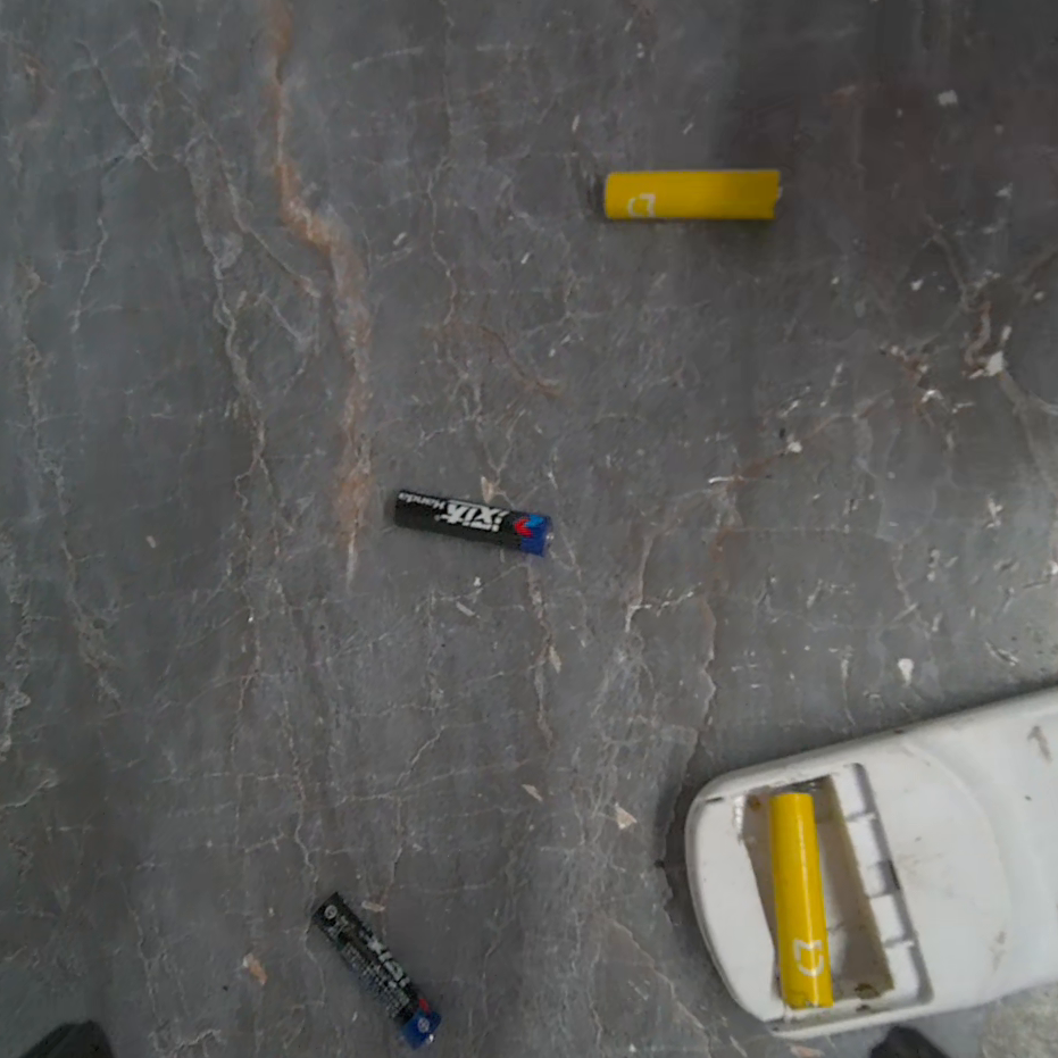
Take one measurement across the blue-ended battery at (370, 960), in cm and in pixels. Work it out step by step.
True size: about 4.3 cm
Edge pixels: (325, 900), (431, 1039)
Size in the image = sqrt((431 - 325)^2 + (1039 - 900)^2) = 175 px
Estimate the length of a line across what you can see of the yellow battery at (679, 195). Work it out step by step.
True size: about 4.3 cm
Edge pixels: (605, 195), (779, 195)
Size in the image = 779 - 605 = 174 px
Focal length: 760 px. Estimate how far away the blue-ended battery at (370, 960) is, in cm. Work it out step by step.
Distance from the camera = focal length * true size / size in the image = 760 * 4.3 / 175 = 18.7 cm
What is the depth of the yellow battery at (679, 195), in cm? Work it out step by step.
Distance from the camera = focal length * true size / size in the image = 760 * 4.3 / 174 = 18.8 cm
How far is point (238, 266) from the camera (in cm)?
23.1
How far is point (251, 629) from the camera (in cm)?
22.3
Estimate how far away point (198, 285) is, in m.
0.234
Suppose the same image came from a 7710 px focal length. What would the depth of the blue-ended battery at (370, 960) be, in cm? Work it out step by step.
Distance from the camera = focal length * true size / size in the image = 7710 * 4.3 / 175 = 189.4 cm
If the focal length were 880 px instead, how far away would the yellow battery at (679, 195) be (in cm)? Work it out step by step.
Distance from the camera = focal length * true size / size in the image = 880 * 4.3 / 174 = 21.7 cm
